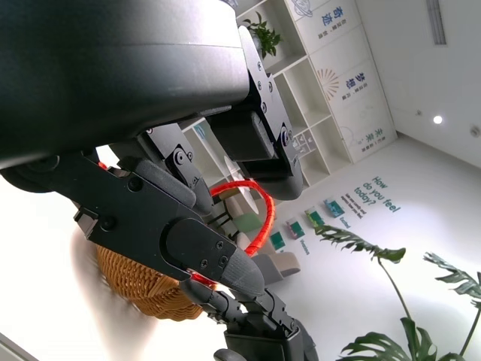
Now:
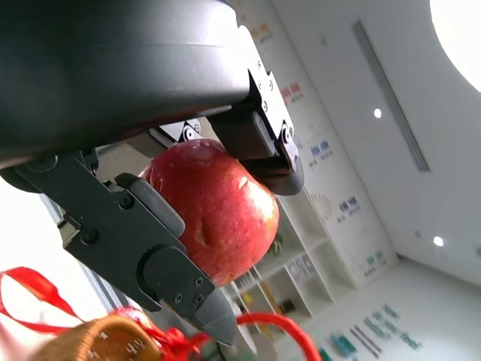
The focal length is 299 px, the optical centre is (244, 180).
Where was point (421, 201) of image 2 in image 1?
[430, 78]
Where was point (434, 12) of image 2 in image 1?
out of view
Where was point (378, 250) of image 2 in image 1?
[378, 128]
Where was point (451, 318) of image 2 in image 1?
[431, 188]
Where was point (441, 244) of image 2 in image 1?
[440, 122]
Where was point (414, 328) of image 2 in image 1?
[398, 197]
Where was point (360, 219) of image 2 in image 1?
[365, 97]
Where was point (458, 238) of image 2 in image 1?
[458, 116]
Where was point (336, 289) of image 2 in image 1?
[333, 162]
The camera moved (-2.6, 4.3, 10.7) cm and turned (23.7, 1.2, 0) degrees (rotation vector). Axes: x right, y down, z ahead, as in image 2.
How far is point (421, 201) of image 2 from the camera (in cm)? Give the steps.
In image 1: (430, 78)
Lens distortion: small
Corrected for the turn = (430, 78) rotated by (-23.7, -1.2, 0) degrees = (412, 206)
Shift in x = 412 - 421 = -9 px, too small to triangulate
Depth by eye ≈ 295.4 cm
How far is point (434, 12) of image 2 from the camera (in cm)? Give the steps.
In image 1: out of view, so can't triangulate
Depth by eye ≈ 190.4 cm
